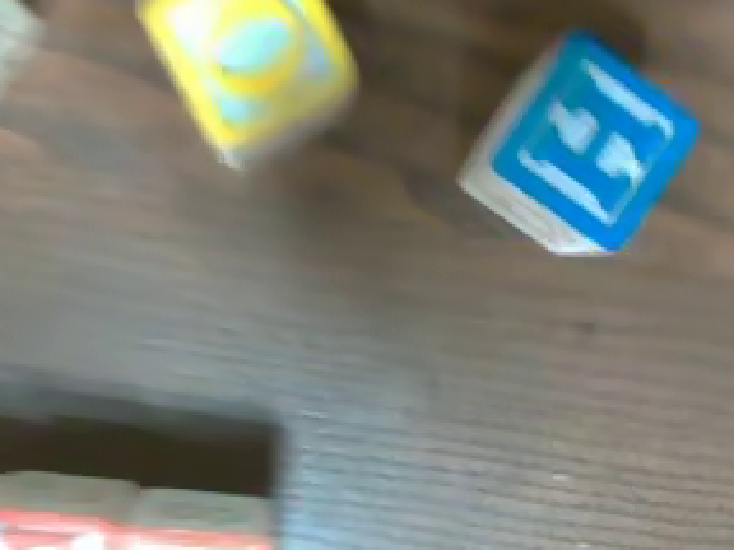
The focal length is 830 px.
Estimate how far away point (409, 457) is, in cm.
19.3
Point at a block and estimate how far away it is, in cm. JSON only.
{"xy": [238, 19], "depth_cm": 15.0}
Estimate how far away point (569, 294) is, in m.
0.189
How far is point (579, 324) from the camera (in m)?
0.190
